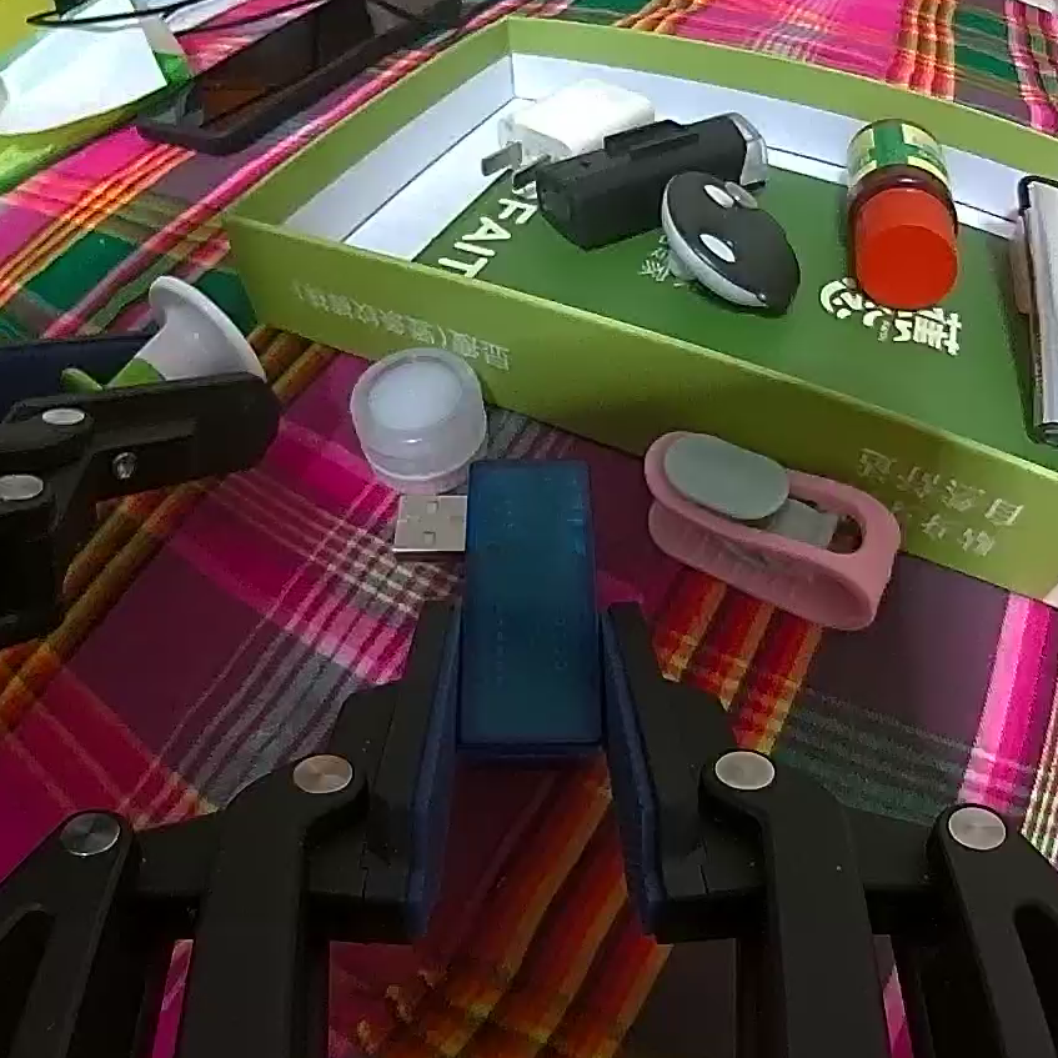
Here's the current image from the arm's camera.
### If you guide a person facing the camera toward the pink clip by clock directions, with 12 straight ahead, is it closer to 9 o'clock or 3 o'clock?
9 o'clock

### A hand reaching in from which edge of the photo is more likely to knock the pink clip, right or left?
right

